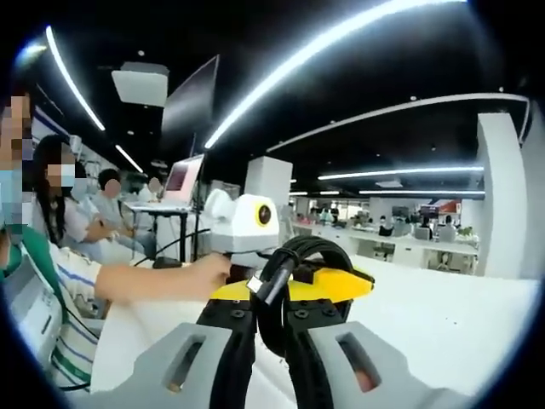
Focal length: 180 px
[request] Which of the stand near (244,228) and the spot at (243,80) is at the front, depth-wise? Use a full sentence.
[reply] Between the spot at (243,80) and the stand near (244,228), the nearer to the camera turns out to be the stand near (244,228).
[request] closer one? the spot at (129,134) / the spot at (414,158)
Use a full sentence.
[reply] Between the spot at (129,134) and the spot at (414,158), the lens is nearest to the spot at (414,158).
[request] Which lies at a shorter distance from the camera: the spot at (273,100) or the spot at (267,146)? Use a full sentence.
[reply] Depth-wise, of the spot at (273,100) and the spot at (267,146), the nearer is the spot at (273,100).
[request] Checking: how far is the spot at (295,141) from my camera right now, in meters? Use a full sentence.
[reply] Relative to the camera, the spot at (295,141) sits at a depth of 4.13 metres.
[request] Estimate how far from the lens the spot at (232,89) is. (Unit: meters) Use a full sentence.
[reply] From the lens, the spot at (232,89) is about 2.49 metres away.
